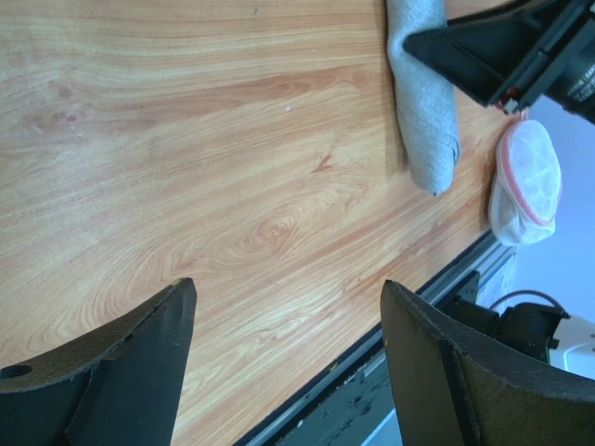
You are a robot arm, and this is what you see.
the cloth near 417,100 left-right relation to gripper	Right.
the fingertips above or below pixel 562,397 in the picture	Above.
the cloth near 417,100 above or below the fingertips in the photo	Above.
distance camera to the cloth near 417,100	37.1cm.
